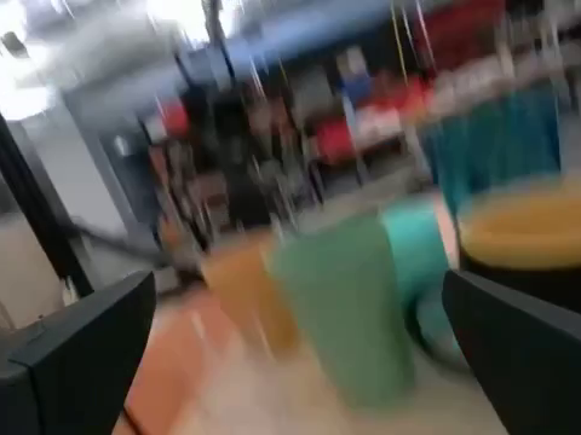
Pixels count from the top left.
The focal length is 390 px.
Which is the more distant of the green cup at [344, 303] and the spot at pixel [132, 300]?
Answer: The green cup at [344, 303] lies farther out.
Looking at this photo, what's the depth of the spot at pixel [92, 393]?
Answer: Around 7 cm.
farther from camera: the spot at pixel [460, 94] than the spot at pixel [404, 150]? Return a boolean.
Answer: false
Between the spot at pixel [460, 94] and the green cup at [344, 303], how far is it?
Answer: It's about 284 cm.
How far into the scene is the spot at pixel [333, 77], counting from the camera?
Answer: Roughly 423 cm from the viewpoint.
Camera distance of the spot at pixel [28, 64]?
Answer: That's 410 cm.
